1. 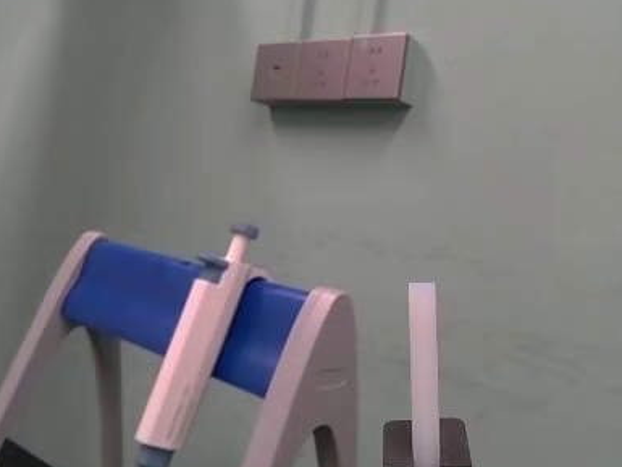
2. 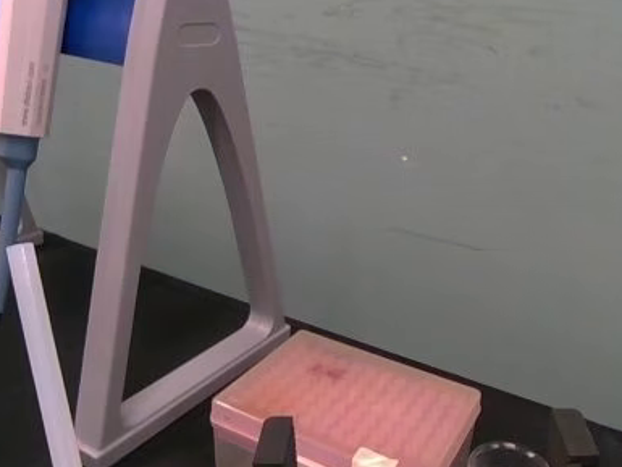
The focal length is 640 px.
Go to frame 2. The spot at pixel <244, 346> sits 43.3 centimetres from the camera.
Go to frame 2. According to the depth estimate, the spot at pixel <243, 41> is 77.4 centimetres from the camera.
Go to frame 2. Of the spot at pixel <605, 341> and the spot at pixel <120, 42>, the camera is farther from the spot at pixel <605, 341>.
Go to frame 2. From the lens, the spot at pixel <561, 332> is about 67.0 centimetres away.
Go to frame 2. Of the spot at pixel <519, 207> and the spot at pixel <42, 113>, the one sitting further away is the spot at pixel <519, 207>.
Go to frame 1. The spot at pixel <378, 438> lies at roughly 79.2 centimetres from the camera.
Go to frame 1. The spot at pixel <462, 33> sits 77.5 centimetres from the camera.
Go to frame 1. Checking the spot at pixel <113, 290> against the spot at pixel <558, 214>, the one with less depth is the spot at pixel <113, 290>.
